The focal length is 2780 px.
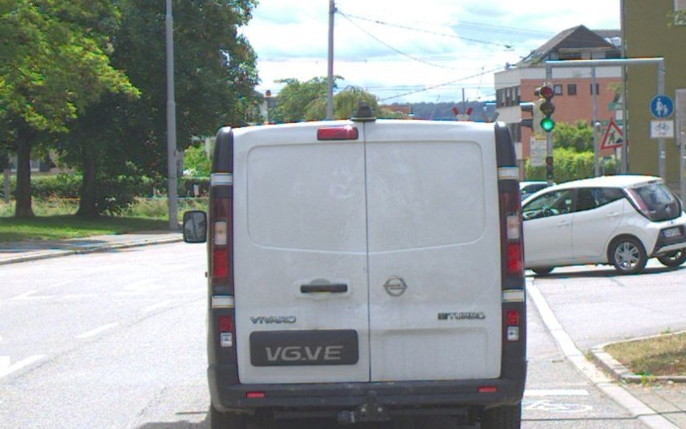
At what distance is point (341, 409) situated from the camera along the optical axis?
1542 cm

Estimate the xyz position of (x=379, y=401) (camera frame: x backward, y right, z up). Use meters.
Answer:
(-15.42, 0.20, -1.03)

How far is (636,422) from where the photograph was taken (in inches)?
717

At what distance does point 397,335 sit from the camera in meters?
15.5

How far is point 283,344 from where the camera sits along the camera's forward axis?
610 inches

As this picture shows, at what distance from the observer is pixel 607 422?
60.0 feet

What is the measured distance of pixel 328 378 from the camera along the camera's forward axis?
15.5 m

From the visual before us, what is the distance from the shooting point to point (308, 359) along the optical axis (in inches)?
615

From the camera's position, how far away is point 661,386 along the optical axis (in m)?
20.7

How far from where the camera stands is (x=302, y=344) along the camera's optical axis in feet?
50.8

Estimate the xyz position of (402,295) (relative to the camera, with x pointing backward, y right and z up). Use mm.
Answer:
(-15526, 334, -450)

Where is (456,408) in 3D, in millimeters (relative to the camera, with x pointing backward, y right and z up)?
(-15435, 631, -1070)
